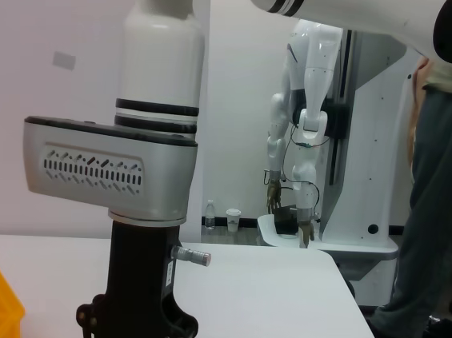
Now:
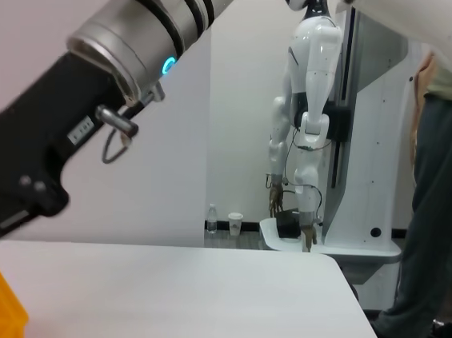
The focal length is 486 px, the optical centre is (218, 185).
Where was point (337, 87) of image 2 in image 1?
[335, 84]
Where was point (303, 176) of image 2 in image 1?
[301, 172]
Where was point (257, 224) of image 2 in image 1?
[255, 220]
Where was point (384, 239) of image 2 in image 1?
[381, 235]
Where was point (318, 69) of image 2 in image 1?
[316, 66]
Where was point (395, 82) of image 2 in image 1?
[393, 79]
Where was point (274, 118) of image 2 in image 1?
[272, 115]
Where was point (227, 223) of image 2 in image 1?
[225, 219]
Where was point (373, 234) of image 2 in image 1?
[370, 231]
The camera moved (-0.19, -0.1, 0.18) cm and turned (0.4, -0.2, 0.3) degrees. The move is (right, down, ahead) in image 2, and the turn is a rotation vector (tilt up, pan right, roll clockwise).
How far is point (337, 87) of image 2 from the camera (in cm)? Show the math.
Same point in image 1: (335, 84)
Lens distortion: small
With the camera's turn undone = (335, 84) rotated by (-0.4, 0.2, -0.3) degrees = (336, 87)
Shift in x = 336 - 337 = -1 px, too small to triangulate
Depth by eye ~ 198.0 cm
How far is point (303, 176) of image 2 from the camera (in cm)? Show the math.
Same point in image 1: (301, 172)
Lens distortion: small
With the camera's turn undone = (301, 172) rotated by (-0.4, 0.2, -0.3) degrees = (303, 175)
Shift in y = 175 - 176 = -1 px, too small to triangulate
Depth by eye ~ 178.8 cm
